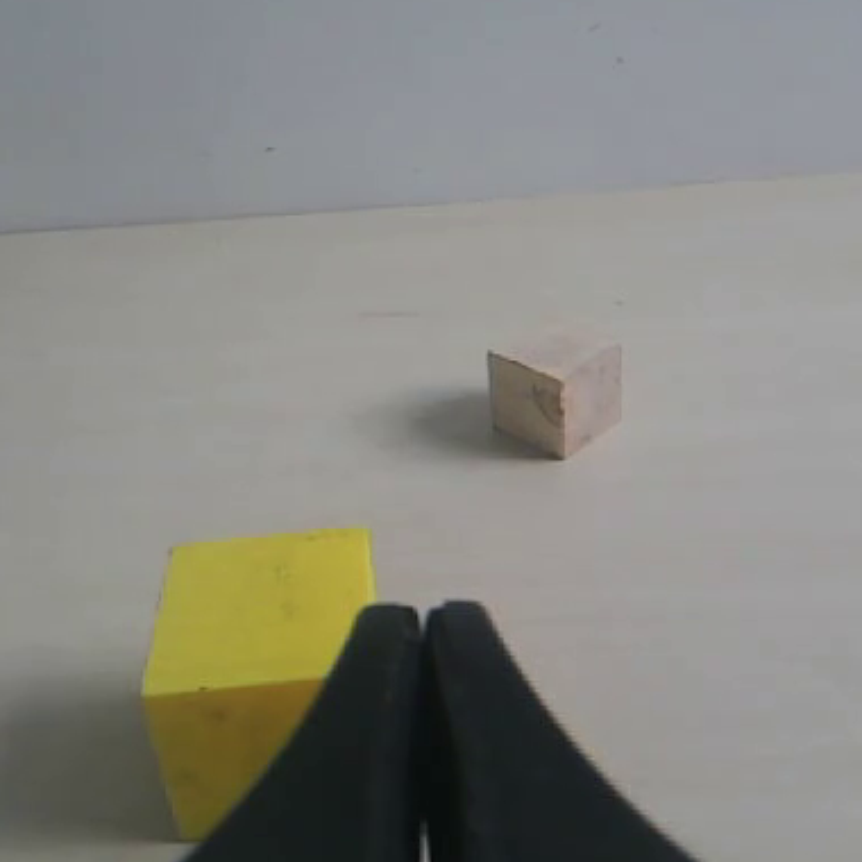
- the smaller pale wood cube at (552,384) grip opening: 5.4 centimetres
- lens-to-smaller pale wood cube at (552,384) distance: 43.9 centimetres
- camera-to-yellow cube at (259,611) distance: 31.1 centimetres
